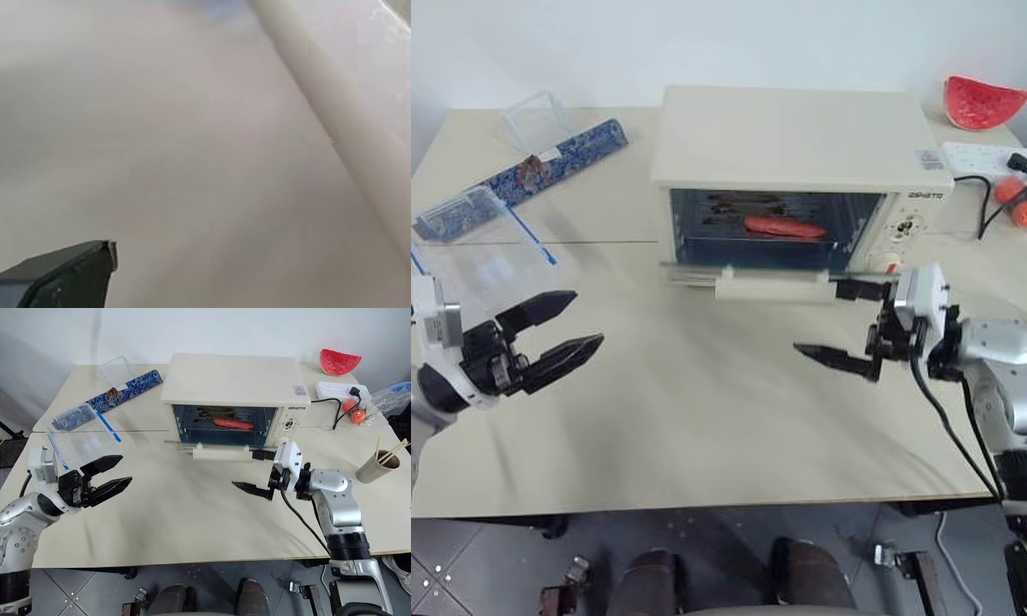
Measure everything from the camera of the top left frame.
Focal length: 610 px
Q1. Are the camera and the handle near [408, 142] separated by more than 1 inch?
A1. Yes.

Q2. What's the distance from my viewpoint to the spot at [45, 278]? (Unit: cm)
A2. I'd say 7.9 centimetres.

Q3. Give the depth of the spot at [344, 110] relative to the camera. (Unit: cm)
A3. The depth is 10.6 centimetres.

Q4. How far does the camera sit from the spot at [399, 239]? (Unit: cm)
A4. Maybe 8.8 centimetres.

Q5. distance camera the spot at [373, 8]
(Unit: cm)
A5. It's roughly 11.6 centimetres from the lens.

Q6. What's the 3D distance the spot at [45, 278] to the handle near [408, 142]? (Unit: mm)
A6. Around 55 millimetres, point to point.

